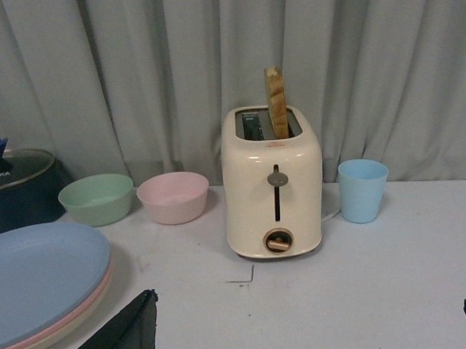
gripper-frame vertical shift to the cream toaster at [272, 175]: 12 centimetres down
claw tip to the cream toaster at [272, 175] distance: 35 centimetres
